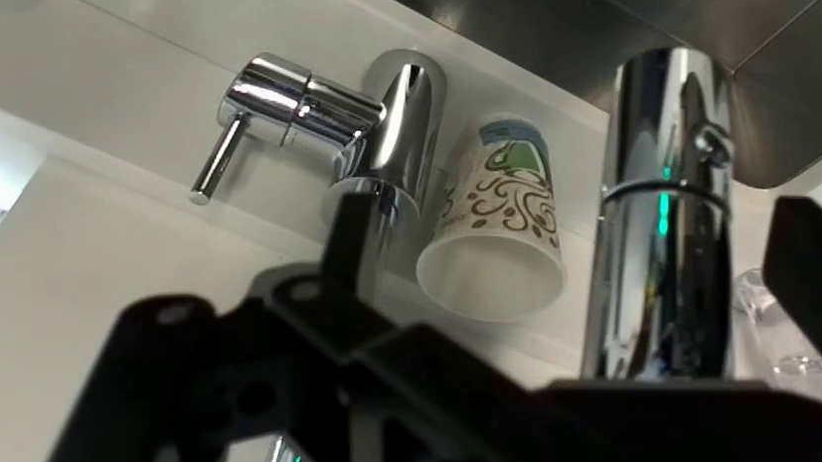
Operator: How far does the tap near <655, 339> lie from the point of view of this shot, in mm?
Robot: 137
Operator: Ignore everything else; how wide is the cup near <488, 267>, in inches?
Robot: 2.8
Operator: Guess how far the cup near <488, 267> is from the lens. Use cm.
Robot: 43.4
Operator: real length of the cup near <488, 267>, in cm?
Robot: 12.5
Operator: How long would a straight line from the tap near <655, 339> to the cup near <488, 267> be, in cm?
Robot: 30.0
